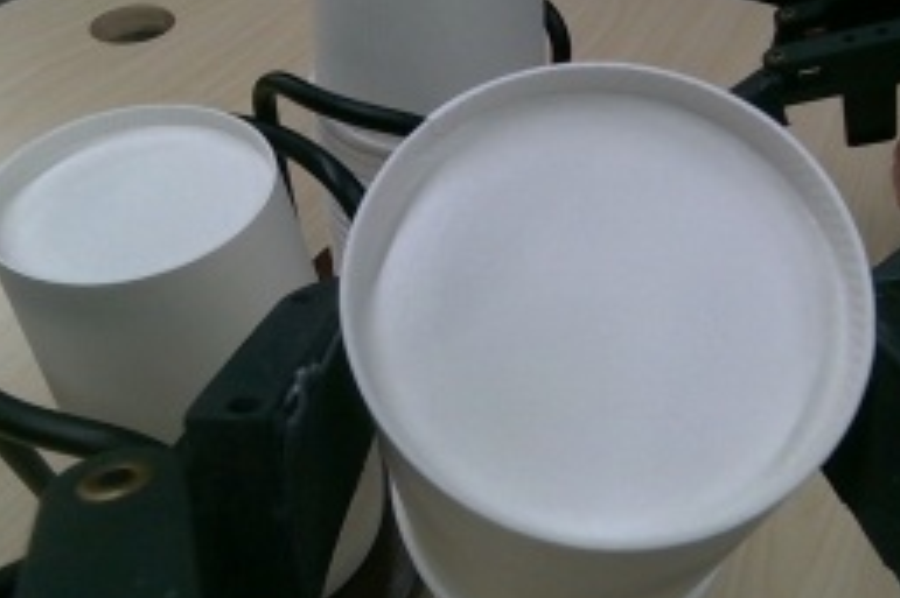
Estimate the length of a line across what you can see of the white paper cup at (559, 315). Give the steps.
Real size ≈ 5.1 cm
Endpoints: (388, 158), (770, 508)
Size in pixels = √((770 − 388)² + (508 − 158)²) = 518 px
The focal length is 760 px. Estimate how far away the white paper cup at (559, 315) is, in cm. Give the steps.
Distance from the camera = focal length × real size ÷ size in pixels = 760 × 5.1 ÷ 518 = 7.5 cm
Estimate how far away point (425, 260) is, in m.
0.080
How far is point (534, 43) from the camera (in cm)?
21.2
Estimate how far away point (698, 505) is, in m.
0.072
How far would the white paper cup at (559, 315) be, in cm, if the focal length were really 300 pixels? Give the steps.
Distance from the camera = focal length × real size ÷ size in pixels = 300 × 5.1 ÷ 518 = 3.0 cm
